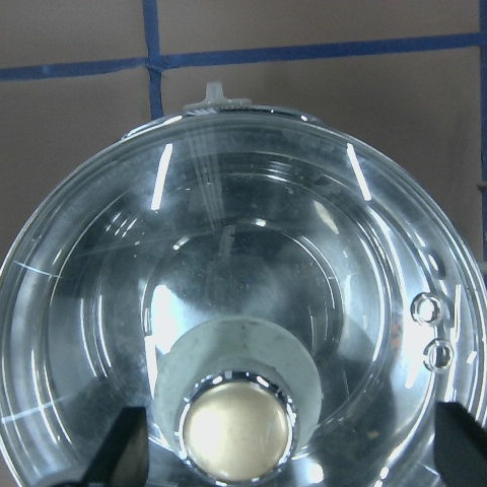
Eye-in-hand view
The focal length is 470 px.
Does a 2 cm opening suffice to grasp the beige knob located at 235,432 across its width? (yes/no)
no

